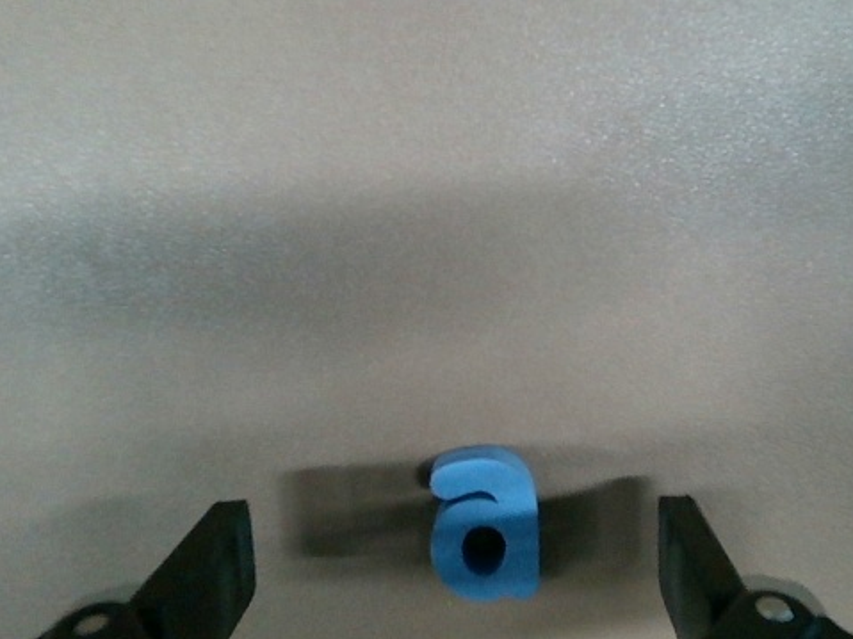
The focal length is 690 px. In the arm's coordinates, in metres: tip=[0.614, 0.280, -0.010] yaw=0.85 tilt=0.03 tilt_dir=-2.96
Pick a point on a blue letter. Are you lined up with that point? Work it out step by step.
Blue letter: pixel (485, 538)
Spot straight below the gripper: (457, 507)
Gap right in the image ≈ 0.008 m
Gap up in the image ≈ -0.004 m
Image right, in the arm's axes = (cos(yaw), sin(yaw)) = (cos(0.85), sin(0.85)) = (0.660, 0.751)
Image up, in the arm's axes = (-sin(yaw), cos(yaw)) = (-0.751, 0.660)
Move = gap right · image right + gap up · image up = 0.008 · (0.660, 0.751) + (-0.004) · (-0.751, 0.660) = (0.008, 0.003) m
Target = tip + move = (0.614, 0.280) + (0.008, 0.003) = (0.622, 0.283) m
Length of the move = √(0.008² + 0.003²) = 0.009 m
Lined up (within 0.02 m)? 0.009 < 0.02, so yes
